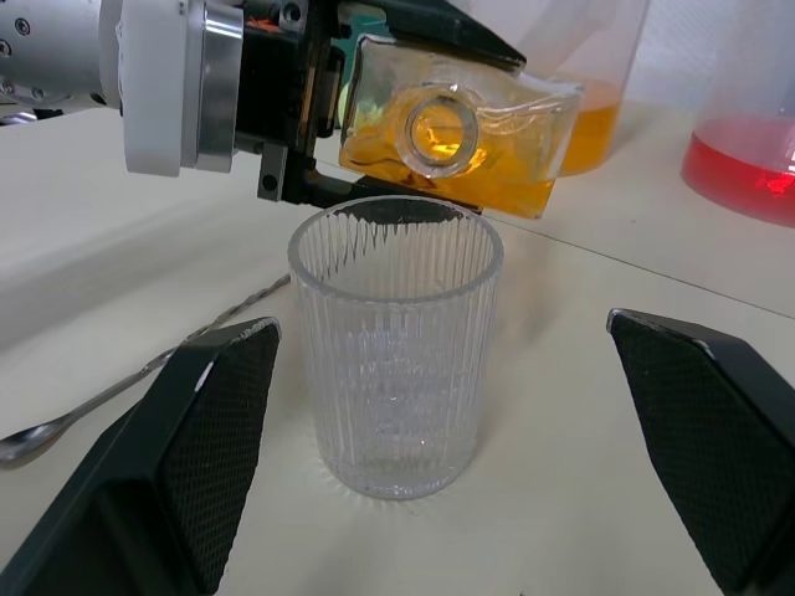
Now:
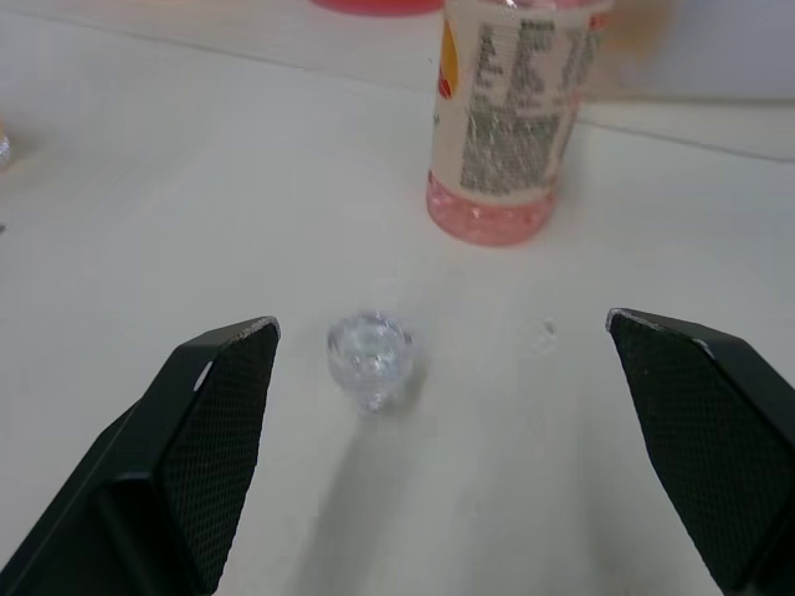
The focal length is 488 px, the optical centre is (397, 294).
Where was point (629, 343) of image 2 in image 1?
on the gripper
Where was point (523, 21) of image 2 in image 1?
out of view
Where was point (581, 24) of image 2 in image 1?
out of view
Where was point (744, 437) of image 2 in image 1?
on the gripper
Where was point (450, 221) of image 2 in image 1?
out of view
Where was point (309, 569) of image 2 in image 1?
out of view
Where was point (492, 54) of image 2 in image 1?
out of view
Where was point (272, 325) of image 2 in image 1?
on the gripper
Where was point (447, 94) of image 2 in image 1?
out of view
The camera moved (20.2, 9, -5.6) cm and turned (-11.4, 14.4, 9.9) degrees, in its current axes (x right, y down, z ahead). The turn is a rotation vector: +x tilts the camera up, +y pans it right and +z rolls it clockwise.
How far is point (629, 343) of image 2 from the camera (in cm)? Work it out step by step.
Match in image 1: it moves with the camera, so can't triangulate
Estimated depth ≈ 9.4 cm
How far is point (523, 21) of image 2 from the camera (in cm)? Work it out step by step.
Match in image 1: out of view, so can't triangulate
Estimated depth ≈ 16.5 cm
